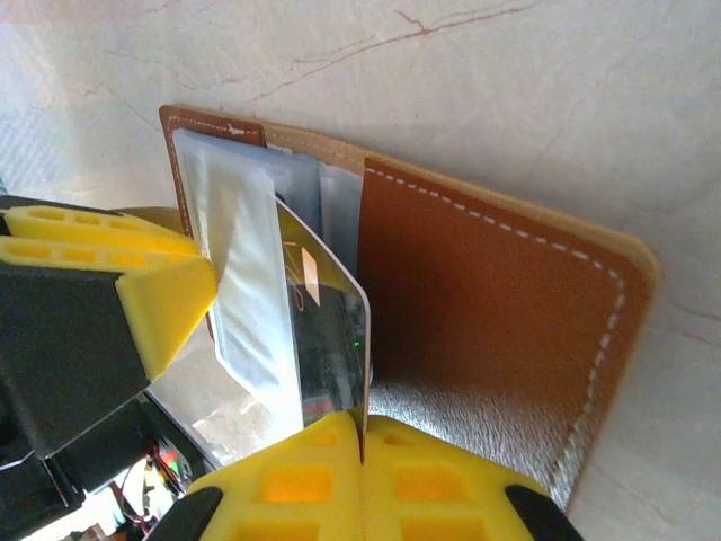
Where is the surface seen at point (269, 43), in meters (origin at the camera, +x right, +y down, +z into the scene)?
(-0.021, -0.057, 0.110)

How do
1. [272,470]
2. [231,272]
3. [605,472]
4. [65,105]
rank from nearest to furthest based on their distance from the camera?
[272,470] → [605,472] → [231,272] → [65,105]

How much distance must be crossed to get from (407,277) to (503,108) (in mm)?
38

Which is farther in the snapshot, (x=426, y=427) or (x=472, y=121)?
(x=426, y=427)

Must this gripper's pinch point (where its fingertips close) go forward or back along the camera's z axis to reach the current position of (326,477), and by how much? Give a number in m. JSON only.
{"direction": "back", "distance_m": 0.024}

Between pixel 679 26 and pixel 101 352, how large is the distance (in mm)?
139

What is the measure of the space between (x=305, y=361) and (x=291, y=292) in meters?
0.021

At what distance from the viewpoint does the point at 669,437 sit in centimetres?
7.8

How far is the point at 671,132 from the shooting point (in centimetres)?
6.1

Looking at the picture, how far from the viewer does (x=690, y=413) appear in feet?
0.243

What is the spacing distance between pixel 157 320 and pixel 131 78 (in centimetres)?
10.2

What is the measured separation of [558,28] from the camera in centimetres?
6.6

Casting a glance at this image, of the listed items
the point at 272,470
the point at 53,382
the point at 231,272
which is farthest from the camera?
the point at 231,272

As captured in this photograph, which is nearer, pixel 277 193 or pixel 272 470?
pixel 272 470

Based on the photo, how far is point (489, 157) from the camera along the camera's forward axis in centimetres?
8.1

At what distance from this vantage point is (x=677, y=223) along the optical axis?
65mm

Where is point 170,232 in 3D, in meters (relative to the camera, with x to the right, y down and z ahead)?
(-0.069, -0.015, 0.164)

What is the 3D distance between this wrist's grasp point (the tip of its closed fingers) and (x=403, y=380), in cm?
2.1

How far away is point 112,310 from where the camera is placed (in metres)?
0.118

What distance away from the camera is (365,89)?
3.74 inches

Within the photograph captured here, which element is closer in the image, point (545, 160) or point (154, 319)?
point (545, 160)

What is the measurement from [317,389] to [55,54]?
0.702ft

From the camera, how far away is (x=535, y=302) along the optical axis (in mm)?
76

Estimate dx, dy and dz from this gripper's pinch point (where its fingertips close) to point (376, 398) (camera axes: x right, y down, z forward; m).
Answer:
(0.004, -0.001, 0.026)

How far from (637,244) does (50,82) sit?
28.4 centimetres

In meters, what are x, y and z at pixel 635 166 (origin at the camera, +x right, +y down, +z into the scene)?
(0.042, -0.016, 0.066)

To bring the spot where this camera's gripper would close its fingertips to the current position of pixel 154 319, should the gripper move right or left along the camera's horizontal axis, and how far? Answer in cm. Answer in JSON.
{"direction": "left", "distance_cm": 5.9}
